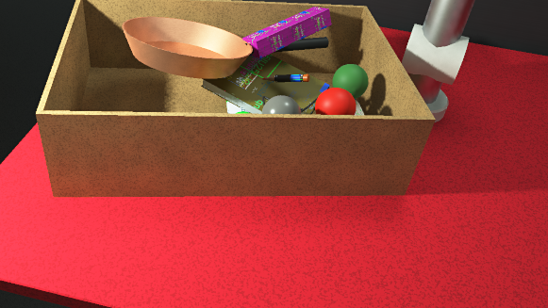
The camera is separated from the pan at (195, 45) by 104 cm.
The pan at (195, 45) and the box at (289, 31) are 19 cm apart.
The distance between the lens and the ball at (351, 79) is 95 cm.
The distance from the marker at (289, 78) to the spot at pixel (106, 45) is 41 cm.
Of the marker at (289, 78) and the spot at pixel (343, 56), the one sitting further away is the spot at pixel (343, 56).
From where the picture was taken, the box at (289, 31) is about 100 cm away.
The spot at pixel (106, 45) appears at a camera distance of 108 cm.
